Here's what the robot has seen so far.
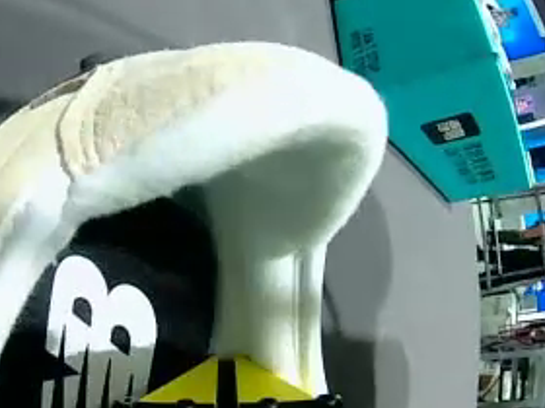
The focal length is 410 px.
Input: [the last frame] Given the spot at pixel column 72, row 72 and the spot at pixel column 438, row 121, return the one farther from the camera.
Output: The spot at pixel column 438, row 121
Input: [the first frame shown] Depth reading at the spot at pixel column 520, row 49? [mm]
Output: 6015 millimetres
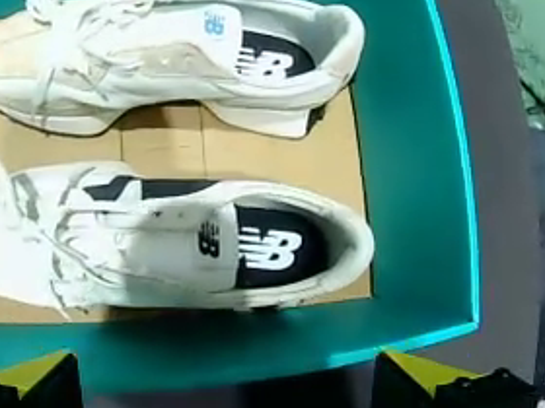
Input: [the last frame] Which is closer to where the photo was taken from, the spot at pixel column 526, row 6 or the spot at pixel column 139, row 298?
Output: The spot at pixel column 139, row 298
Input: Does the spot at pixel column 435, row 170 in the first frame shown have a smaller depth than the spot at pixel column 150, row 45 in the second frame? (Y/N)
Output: N
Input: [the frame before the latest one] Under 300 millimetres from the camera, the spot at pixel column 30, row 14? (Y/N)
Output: Y
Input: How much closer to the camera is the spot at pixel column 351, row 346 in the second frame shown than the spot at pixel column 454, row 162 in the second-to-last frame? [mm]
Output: 243 millimetres
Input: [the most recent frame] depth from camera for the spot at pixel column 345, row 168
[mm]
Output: 367 millimetres
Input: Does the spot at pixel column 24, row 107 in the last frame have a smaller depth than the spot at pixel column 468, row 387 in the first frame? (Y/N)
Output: Y
